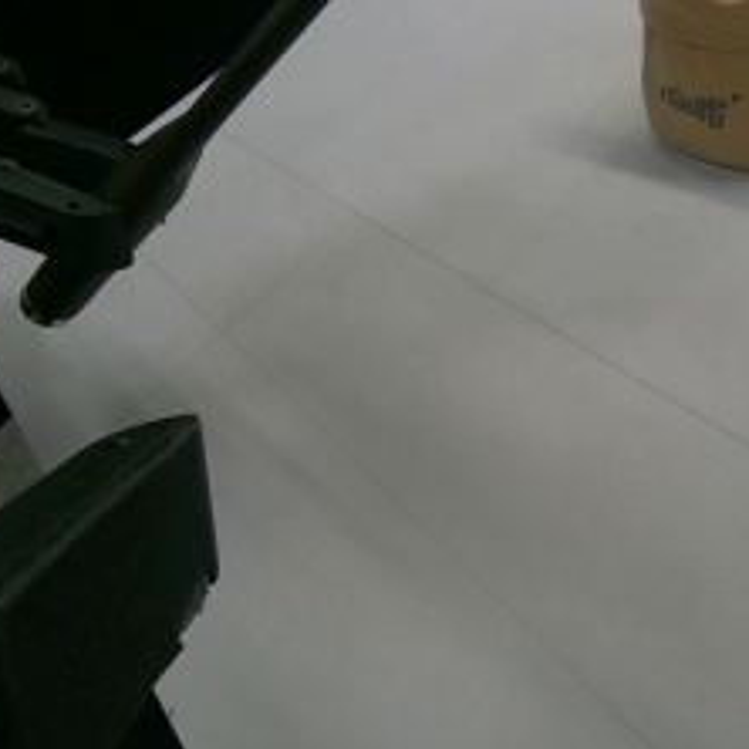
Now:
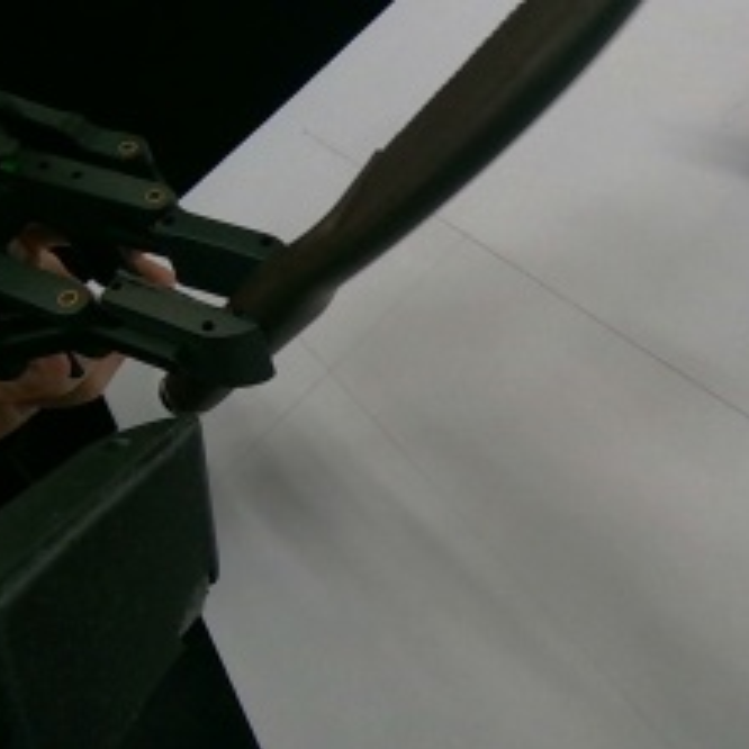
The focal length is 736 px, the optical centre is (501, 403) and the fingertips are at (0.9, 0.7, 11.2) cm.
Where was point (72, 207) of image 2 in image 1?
out of view
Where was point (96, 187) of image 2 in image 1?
out of view
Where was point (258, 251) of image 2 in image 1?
[120, 154]
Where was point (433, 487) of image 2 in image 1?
[313, 421]
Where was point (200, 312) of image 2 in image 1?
[67, 195]
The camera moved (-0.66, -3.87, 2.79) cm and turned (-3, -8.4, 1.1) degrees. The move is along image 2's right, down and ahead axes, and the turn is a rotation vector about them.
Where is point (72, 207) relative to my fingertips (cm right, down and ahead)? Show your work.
In image 1: out of view, so can't triangulate
Depth ≈ 20.0 cm
Right of the camera ≈ -11.8 cm
Down from the camera ≈ -5.4 cm
From the fingertips = (right, down, depth) - fingertips = (-11.8, -5.4, 20.0) - (0.9, 0.7, 11.2) = (-12.7, -6.1, 8.8) cm
Would closing now pinch that exact spot? no
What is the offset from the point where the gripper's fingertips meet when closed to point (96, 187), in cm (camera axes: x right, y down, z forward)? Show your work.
In image 1: out of view, so can't triangulate
Depth ≈ 19.6 cm
Right of the camera = (x - centre x) · depth / focal length = (96 - 501) · 19.6 / 736 = -10.8 cm
Down from the camera = (y - centre y) · depth / focal length = (187 - 403) · 19.6 / 736 = -5.8 cm
From the fingertips = (right, down, depth) - fingertips = (-10.8, -5.8, 19.6) - (0.9, 0.7, 11.2) = (-11.7, -6.5, 8.4) cm
Would closing now pinch that exact spot? no
